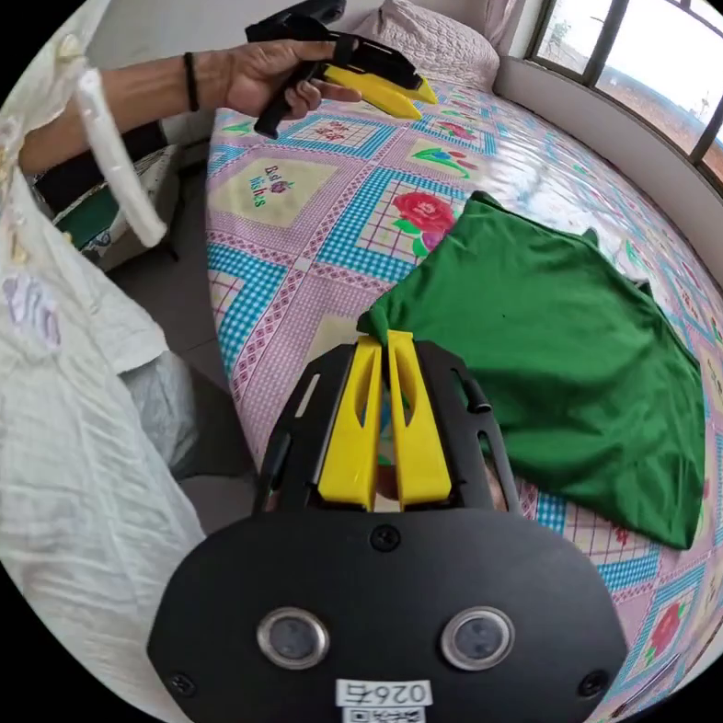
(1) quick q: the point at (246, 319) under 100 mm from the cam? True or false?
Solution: False
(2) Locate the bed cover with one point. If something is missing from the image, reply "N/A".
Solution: (281, 198)
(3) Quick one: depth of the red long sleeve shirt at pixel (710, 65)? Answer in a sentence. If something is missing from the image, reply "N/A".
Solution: N/A
